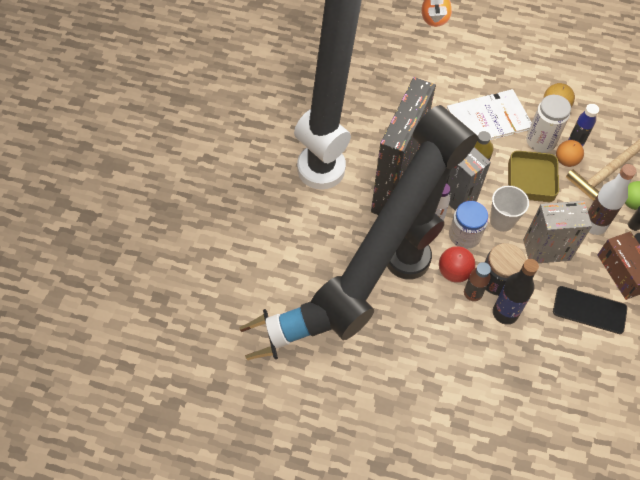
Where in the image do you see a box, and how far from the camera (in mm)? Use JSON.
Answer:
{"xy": [400, 141], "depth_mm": 1660}

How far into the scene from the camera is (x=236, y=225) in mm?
1879

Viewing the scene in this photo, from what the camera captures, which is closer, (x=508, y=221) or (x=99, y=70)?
(x=508, y=221)

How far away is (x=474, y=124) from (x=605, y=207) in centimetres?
41.2

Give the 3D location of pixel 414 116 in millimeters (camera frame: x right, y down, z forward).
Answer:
(203, -265, 1693)

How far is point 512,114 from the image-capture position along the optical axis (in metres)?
2.04

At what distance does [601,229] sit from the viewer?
1.86 meters

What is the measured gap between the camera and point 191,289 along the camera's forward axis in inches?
70.68

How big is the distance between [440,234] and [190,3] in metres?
0.99

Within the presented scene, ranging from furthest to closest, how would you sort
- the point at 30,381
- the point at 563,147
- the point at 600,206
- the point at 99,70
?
the point at 99,70 → the point at 563,147 → the point at 600,206 → the point at 30,381

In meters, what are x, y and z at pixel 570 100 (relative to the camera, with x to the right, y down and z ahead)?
(0.638, -0.355, 2.006)

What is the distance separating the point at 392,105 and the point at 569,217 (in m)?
0.58

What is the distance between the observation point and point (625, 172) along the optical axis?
66.59 inches

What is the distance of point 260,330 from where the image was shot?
1.75 metres

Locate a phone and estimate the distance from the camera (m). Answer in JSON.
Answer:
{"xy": [590, 310], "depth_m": 1.776}

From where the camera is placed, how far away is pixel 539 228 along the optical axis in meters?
1.75

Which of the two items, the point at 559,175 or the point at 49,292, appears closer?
the point at 49,292

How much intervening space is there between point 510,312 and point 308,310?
20.28 inches

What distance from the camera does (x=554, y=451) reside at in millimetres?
1627
